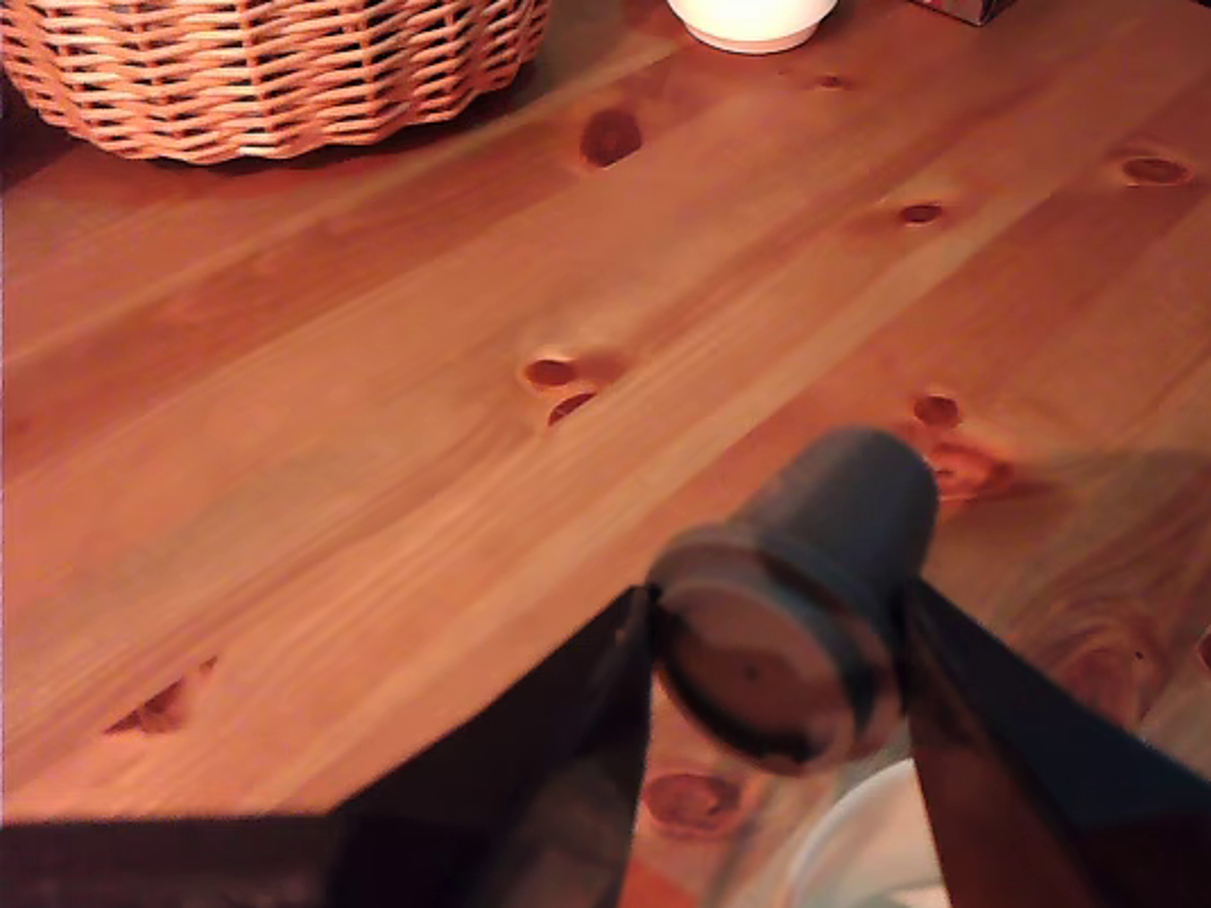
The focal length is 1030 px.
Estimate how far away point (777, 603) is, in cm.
11.6
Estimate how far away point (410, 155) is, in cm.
41.5
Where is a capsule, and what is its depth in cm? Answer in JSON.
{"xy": [797, 596], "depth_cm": 11.6}
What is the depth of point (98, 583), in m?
0.279
